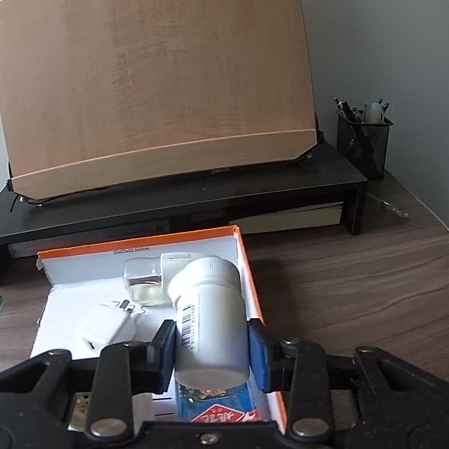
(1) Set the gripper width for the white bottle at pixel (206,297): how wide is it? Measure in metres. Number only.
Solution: 0.026
